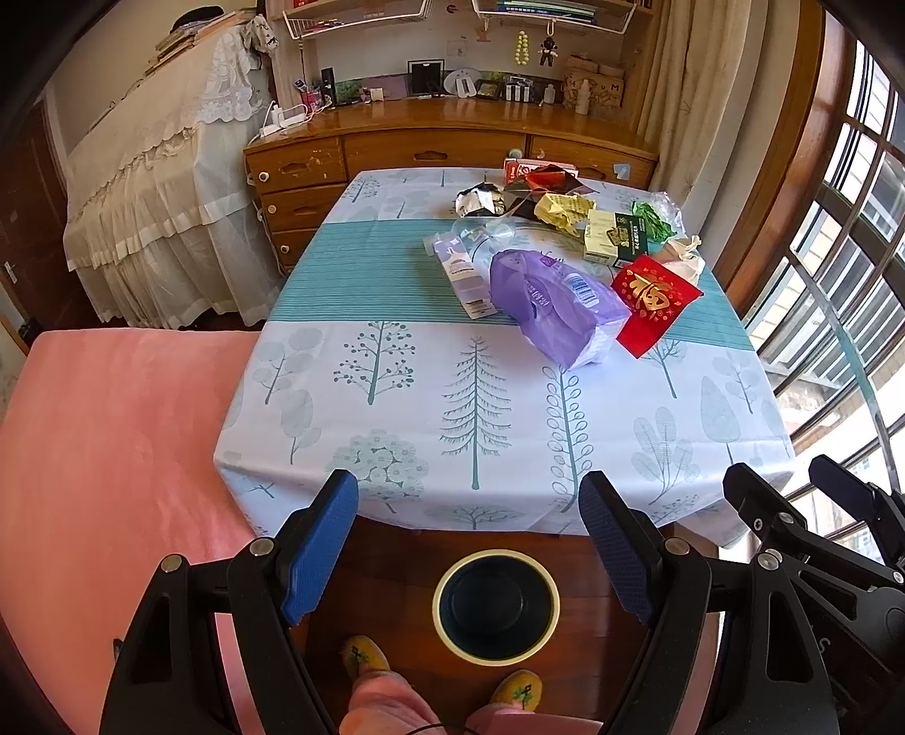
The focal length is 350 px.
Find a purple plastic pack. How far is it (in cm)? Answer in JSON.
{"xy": [573, 317], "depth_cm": 31.4}
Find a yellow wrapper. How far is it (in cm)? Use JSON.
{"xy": [560, 210], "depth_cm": 46.3}
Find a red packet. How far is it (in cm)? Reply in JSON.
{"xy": [655, 294], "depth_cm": 35.3}
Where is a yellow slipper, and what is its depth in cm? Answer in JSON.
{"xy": [362, 657], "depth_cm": 64.7}
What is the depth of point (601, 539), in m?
0.097
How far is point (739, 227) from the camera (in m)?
0.550
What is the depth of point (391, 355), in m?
0.355
